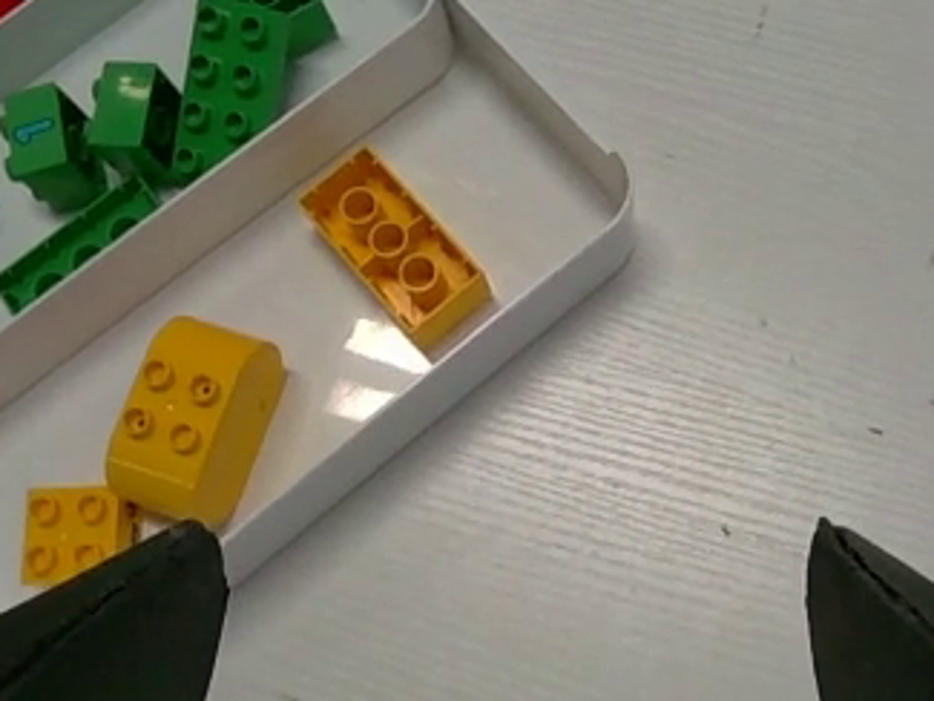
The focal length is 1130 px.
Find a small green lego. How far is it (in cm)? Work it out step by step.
Location: (47, 127)
Edges: (27, 89), (69, 211)
Span in the image = sqrt((69 - 27)^2 + (211 - 89)^2) = 129 px
Real span ≈ 4.3 cm
Depth = focal length * real span / span in the image = 1130 * 4.3 / 129 = 37.7 cm
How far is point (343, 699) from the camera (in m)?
0.36
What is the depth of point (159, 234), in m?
0.37
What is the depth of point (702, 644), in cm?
35.9
